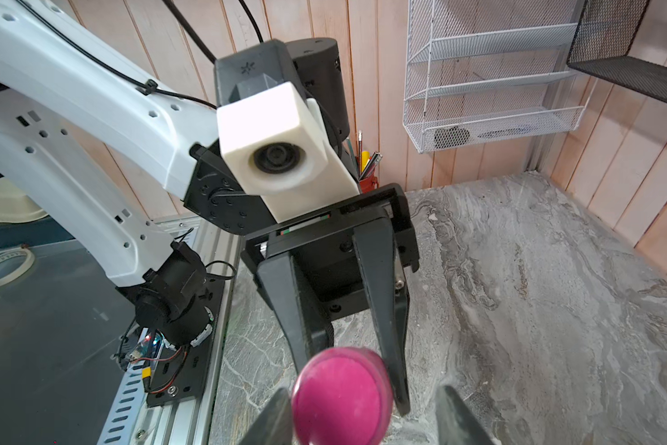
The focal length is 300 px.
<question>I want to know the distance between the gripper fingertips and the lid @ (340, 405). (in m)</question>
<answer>0.009 m</answer>
